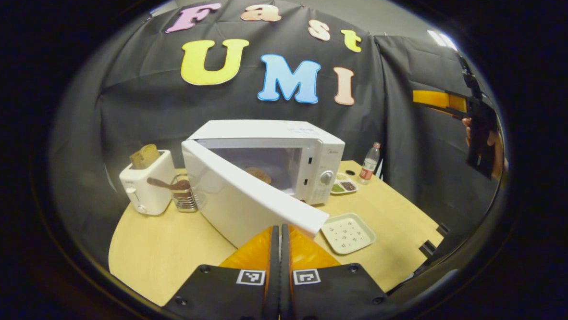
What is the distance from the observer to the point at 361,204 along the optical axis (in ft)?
1.802

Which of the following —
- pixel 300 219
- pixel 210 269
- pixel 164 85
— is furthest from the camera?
pixel 164 85

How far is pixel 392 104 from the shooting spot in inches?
33.74

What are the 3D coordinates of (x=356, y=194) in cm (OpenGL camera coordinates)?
(32.6, -17.4, -61.7)

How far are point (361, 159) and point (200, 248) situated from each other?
46.69 inches

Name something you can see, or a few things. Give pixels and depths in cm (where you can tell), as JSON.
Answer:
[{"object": "white microwave", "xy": [303, 154], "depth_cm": 44.8}, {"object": "wooden table", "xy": [164, 245], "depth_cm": 26.0}, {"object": "white toaster", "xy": [145, 185]}, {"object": "metal rack", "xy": [184, 197], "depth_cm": 39.8}, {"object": "water bottle", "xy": [369, 163]}, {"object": "divided dish", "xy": [343, 184], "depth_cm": 67.6}]

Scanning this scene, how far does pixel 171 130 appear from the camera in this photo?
1.934ft

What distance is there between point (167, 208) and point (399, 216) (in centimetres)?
89.7

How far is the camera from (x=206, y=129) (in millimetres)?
431

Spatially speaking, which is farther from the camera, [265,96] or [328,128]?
[328,128]

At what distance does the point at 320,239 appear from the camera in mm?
385

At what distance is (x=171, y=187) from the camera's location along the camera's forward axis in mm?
369

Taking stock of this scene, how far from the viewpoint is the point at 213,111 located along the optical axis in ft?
2.181

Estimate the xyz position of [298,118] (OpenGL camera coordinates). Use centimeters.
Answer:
(8.7, 28.2, -87.7)

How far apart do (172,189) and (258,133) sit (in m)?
0.328

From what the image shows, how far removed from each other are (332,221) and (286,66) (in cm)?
87.3

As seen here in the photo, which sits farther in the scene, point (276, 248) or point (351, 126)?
point (351, 126)

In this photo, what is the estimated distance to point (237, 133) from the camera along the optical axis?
402mm
